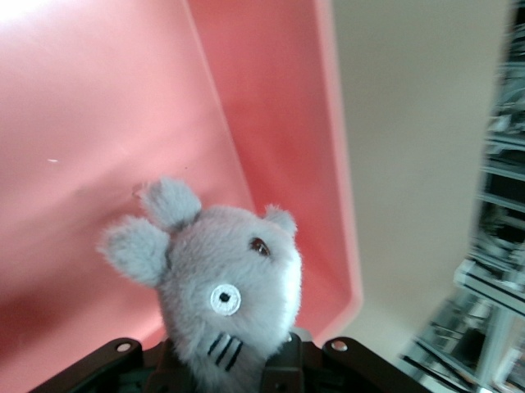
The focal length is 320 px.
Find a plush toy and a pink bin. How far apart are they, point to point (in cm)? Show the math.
Plush toy: at (221, 265), depth ≈ 10.9 cm
Pink bin: at (214, 94), depth ≈ 21.9 cm
Offset in the image plane ≈ 9.7 cm
Depth offset = 21.9 - 10.9 = 11.0 cm
Distance = √(offset in the image plane² + depth offset²) = √(9.7² + 11.0²) = 14.7 cm
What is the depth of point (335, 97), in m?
0.298
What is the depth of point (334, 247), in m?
0.217
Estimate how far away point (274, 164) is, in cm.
21.5
